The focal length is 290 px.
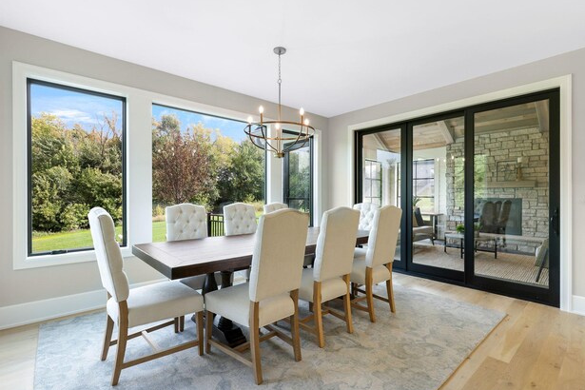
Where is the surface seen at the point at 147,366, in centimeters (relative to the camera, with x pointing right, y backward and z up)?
(-99, -198, -117)

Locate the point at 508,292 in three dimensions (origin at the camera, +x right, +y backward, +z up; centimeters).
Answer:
(255, -347, -115)

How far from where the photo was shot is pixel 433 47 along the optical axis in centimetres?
289

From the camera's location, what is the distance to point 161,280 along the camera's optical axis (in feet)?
11.7

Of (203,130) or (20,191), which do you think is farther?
(203,130)

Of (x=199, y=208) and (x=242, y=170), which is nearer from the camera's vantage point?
(x=199, y=208)

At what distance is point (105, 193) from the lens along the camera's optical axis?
323cm

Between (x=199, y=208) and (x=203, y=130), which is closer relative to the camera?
(x=199, y=208)

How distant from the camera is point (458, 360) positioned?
6.82 ft

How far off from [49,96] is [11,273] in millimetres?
1732

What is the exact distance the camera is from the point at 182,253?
2.18 meters

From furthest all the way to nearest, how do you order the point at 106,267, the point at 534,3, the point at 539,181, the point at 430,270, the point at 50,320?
the point at 430,270 > the point at 539,181 > the point at 50,320 > the point at 534,3 > the point at 106,267

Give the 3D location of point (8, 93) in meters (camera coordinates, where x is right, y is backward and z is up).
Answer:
(-2.54, -2.56, 0.91)

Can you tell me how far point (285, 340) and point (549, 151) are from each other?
3.42 meters

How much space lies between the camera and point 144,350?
7.19ft

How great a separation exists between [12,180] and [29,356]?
1518 mm

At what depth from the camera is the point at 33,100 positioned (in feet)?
9.21

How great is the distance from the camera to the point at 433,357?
2126mm

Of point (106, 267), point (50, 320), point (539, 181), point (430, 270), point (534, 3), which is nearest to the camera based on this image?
point (106, 267)

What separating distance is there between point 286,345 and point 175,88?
3.17 metres

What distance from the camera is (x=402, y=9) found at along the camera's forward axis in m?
2.29

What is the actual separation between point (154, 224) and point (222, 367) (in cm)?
225

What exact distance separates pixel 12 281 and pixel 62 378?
1360 mm
